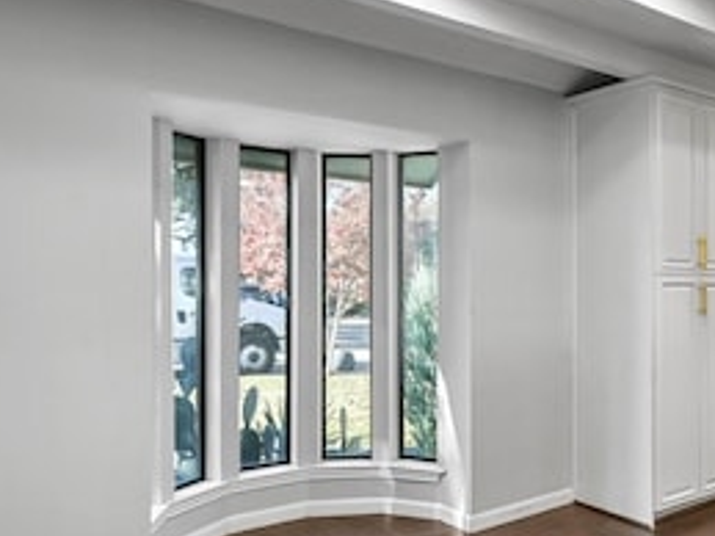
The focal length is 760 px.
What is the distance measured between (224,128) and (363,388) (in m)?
1.72

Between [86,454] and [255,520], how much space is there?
1457 mm

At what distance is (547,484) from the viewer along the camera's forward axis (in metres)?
4.48

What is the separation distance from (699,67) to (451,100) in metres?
1.52

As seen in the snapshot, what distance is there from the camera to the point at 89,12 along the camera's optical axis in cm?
337

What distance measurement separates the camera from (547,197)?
4.56 meters

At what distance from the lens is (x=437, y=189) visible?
4545 mm

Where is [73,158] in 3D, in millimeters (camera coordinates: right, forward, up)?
(-1049, 3307, 420)

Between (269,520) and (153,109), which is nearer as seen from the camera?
(153,109)

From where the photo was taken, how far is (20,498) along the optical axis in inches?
124

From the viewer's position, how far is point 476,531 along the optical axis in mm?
4147

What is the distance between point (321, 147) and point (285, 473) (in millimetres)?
1907

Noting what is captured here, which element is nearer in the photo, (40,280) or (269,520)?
(40,280)

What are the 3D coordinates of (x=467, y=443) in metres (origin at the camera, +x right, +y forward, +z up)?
(0.65, 4.22, -0.99)

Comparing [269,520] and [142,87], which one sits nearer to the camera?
[142,87]

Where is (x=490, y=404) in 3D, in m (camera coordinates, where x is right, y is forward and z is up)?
(0.79, 4.29, -0.79)

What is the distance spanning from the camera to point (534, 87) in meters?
4.50

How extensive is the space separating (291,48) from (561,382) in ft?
8.12

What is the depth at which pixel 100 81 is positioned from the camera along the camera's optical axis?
3.38 meters

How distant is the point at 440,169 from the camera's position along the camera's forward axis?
14.7 ft

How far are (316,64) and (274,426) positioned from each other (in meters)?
2.10
